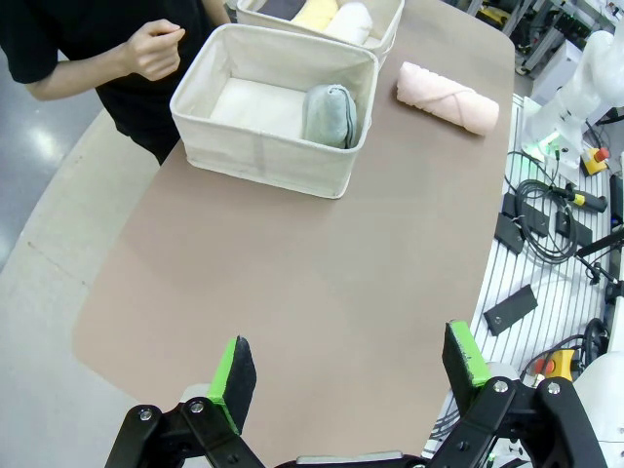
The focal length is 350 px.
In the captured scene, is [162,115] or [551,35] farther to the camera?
[551,35]

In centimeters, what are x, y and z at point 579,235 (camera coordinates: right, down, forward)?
(74.5, -0.7, 78.1)

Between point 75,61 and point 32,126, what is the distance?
162.2 centimetres

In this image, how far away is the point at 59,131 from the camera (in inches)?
60.49

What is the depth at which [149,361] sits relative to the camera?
476mm

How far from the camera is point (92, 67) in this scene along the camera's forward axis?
19.22 inches

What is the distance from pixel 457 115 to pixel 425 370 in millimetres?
475

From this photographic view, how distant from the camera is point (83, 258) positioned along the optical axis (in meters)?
1.349

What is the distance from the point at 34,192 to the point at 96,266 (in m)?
0.607

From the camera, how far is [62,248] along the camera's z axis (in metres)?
1.350

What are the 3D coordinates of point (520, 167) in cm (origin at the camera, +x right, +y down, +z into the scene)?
(57.5, -19.4, 84.2)

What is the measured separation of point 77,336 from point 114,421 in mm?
1012

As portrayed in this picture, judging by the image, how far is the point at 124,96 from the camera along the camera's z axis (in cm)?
66.3

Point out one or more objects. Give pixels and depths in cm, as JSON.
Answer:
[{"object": "white roll", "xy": [353, 19], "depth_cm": 66.8}]

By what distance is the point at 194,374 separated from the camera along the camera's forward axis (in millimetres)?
479

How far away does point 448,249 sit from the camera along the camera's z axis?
1.910ft

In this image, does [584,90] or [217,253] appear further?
[584,90]

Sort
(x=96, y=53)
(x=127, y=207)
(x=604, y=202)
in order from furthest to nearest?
(x=127, y=207) → (x=604, y=202) → (x=96, y=53)
